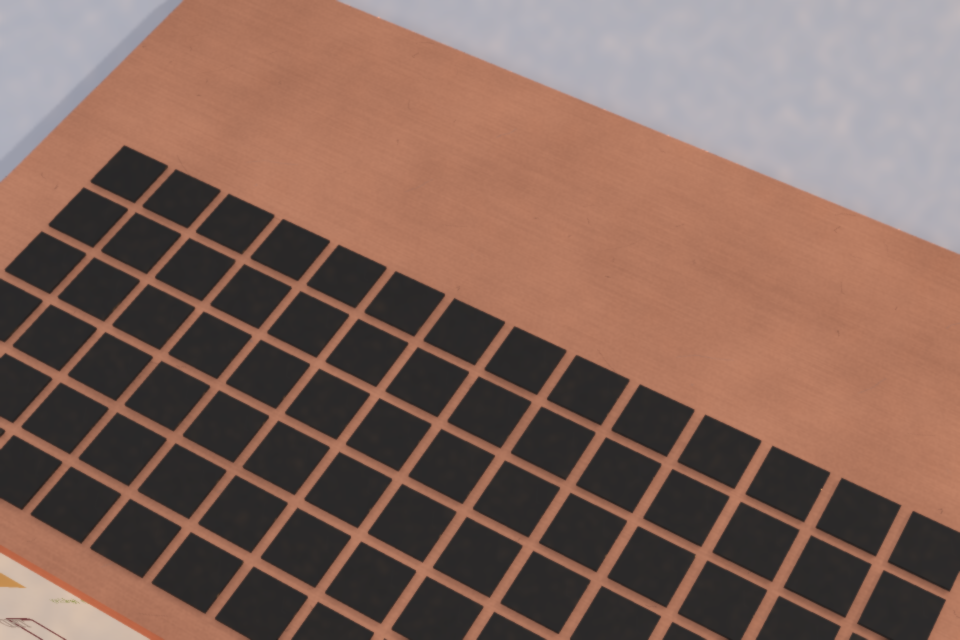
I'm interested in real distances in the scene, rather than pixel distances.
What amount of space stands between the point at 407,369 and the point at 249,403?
0.139ft

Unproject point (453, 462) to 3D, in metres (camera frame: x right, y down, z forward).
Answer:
(-0.007, 0.036, 0.415)

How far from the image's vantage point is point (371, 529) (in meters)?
0.40

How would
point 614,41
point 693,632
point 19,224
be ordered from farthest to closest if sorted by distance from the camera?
point 614,41
point 19,224
point 693,632

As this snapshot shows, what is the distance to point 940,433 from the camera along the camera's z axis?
0.42 metres

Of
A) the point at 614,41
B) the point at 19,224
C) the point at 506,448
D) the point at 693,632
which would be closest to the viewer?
the point at 693,632

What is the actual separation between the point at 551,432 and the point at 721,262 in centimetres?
7.4

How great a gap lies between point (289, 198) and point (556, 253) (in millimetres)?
79

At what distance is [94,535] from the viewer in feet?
1.33

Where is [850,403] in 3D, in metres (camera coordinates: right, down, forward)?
(0.097, 0.022, 0.425)

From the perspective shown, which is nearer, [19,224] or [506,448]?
[506,448]

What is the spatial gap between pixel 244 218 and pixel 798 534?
0.585 ft

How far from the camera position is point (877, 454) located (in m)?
0.42

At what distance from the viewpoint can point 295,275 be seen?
45.2cm

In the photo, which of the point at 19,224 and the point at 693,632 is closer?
the point at 693,632

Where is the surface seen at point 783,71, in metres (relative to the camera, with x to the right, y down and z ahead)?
(0.096, -0.078, 0.515)

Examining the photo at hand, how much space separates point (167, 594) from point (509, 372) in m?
0.10

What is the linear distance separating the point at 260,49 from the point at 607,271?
137 mm

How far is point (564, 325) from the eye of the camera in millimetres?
442

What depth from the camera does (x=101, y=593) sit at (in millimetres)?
396

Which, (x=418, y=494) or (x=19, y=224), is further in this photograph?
(x=19, y=224)

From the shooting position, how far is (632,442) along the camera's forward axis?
0.42m

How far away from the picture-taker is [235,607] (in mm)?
392
